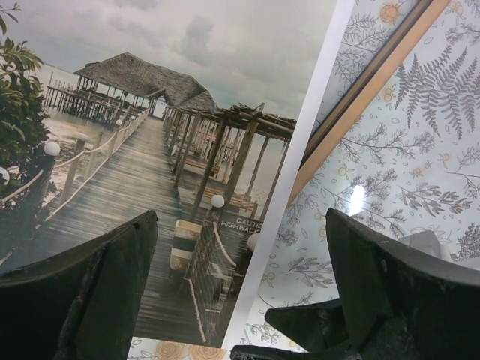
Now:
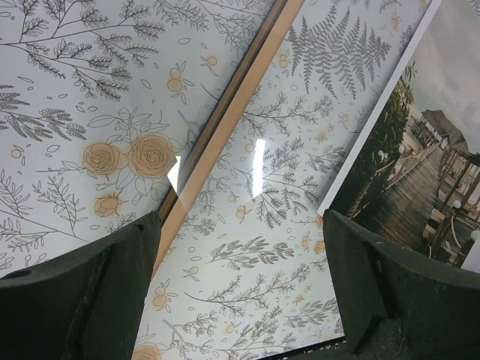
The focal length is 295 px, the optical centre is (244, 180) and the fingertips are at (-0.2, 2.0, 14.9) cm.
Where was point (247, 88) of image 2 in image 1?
[350, 116]
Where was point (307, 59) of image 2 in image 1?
[412, 95]
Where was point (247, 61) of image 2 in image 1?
[352, 92]
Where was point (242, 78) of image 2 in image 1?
[346, 106]
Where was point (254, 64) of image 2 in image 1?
[359, 96]
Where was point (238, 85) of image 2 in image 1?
[342, 112]
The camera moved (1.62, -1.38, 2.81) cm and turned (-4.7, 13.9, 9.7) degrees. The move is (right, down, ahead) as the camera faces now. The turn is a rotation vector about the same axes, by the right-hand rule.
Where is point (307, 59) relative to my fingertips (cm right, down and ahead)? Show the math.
Same point in image 1: (412, 95)
Lens distortion: small
Corrected for the turn = (412, 95) rotated by (4.7, -13.9, -9.7) degrees = (314, 58)
Shift in x = 314 - 307 = 7 px, too small to triangulate
Estimated depth ≈ 31.5 cm
Right of the camera ≈ 6.7 cm
Down from the camera ≈ -13.1 cm
Offset = (right, down, depth) - fingertips = (6.7, -13.1, 31.5) - (-0.2, 2.0, 14.9) = (6.9, -15.1, 16.6) cm
If I closed now, would that point be between the fingertips? no
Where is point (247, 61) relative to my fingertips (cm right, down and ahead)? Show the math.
Same point in image 1: (352, 92)
Lens distortion: small, but there's too little parallax to triangulate reliably
Estimated depth ≈ 27.5 cm
Right of the camera = (x - centre x) × depth / focal length = (247 - 244) × 27.5 / 295 = 0.3 cm
Down from the camera = (y - centre y) × depth / focal length = (61 - 180) × 27.5 / 295 = -11.1 cm
Offset = (right, down, depth) - fingertips = (0.3, -11.1, 27.5) - (-0.2, 2.0, 14.9) = (0.5, -13.1, 12.6) cm
If I closed now, would that point be between the fingertips? no
